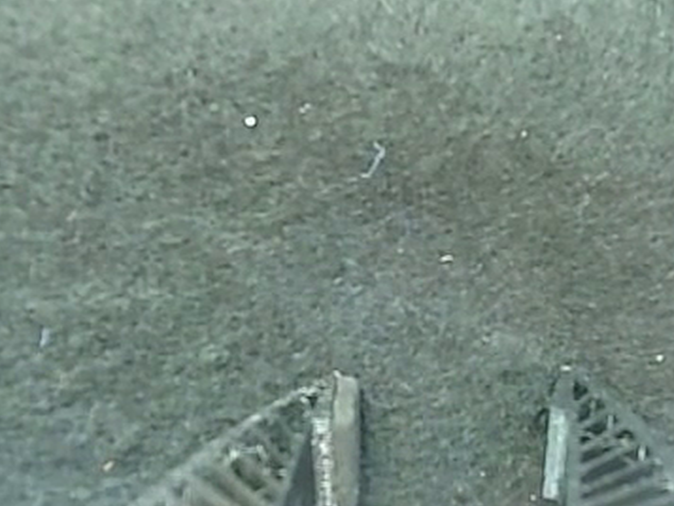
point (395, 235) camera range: 13.6 centimetres
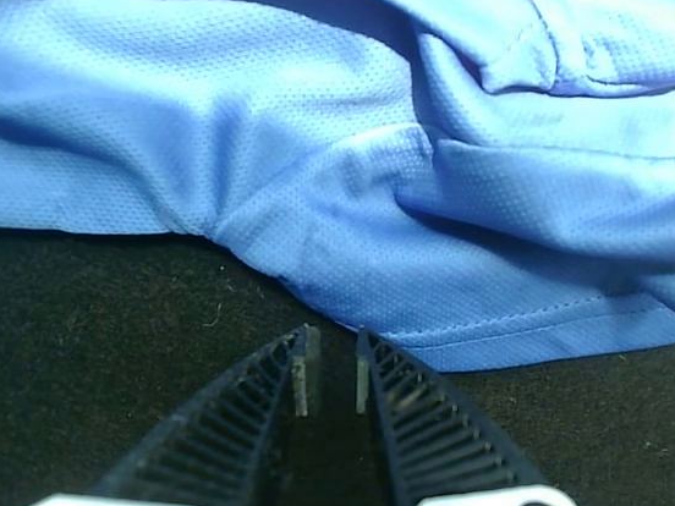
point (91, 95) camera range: 14.3 centimetres
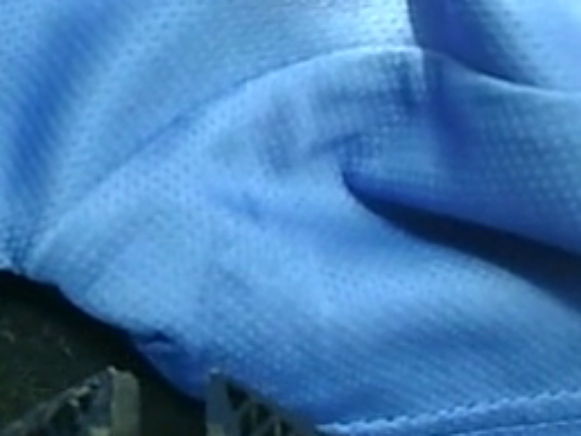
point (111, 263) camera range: 13.6 centimetres
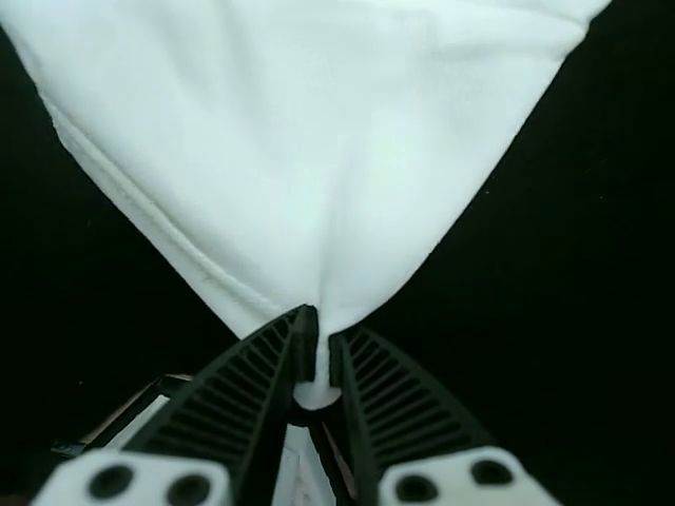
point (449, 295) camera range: 18.1 centimetres
